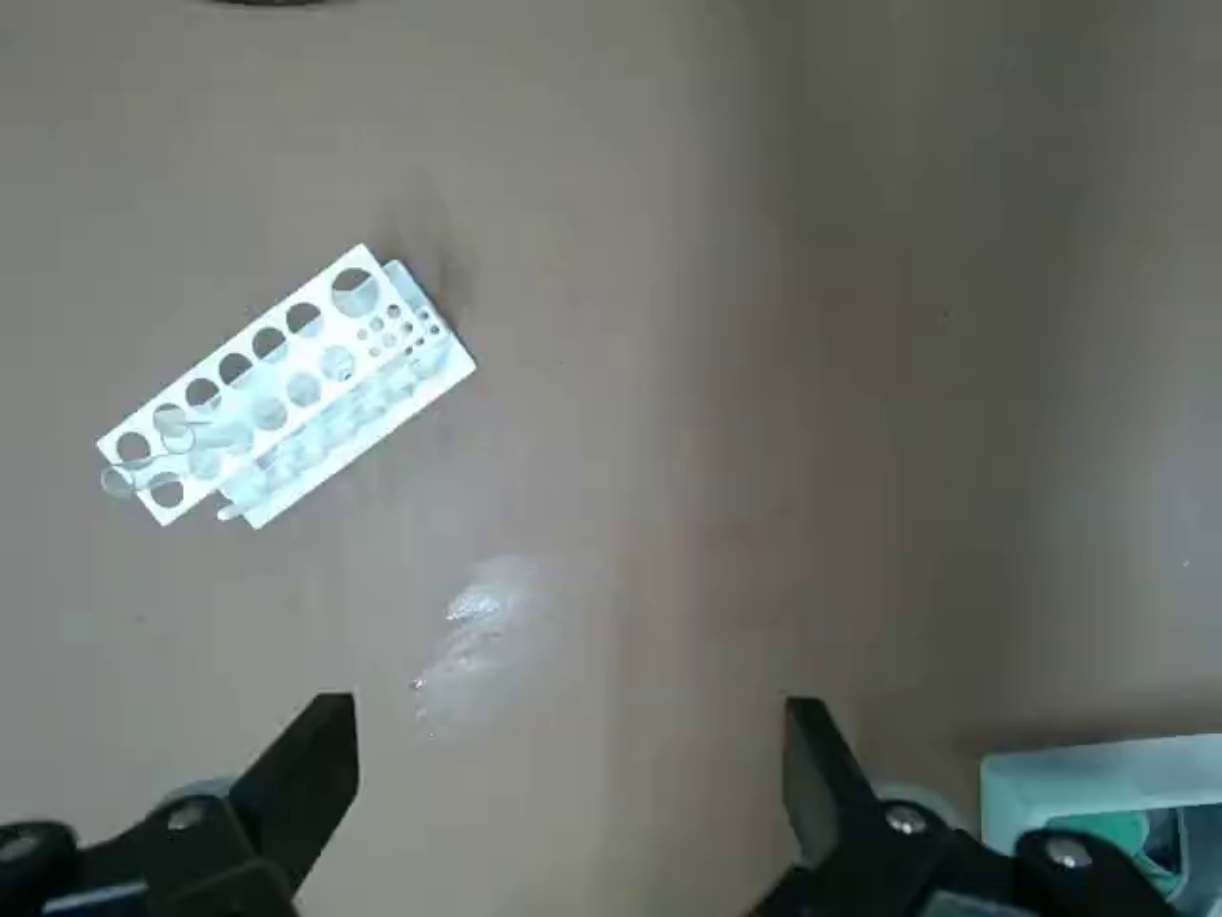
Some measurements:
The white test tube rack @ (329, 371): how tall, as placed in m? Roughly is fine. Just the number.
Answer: 0.10
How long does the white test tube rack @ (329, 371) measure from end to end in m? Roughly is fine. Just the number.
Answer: 0.24
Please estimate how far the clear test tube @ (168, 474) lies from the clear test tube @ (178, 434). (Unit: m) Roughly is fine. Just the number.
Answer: 0.03
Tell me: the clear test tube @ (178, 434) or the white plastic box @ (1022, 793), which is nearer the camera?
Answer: clear test tube
